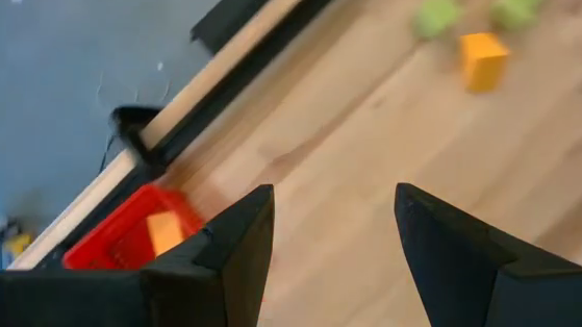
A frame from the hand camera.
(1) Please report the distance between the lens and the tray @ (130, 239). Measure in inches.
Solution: Looks like 13.9 inches.
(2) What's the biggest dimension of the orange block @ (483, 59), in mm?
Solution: Best guess, 56 millimeters.
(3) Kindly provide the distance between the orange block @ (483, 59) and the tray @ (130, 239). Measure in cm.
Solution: They're about 39.4 centimeters apart.
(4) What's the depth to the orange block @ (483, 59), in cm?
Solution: Estimated at 30.8 centimeters.
